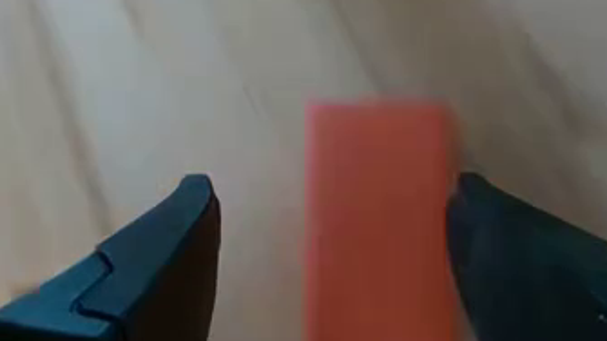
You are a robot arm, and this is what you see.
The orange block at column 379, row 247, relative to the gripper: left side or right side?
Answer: Right.
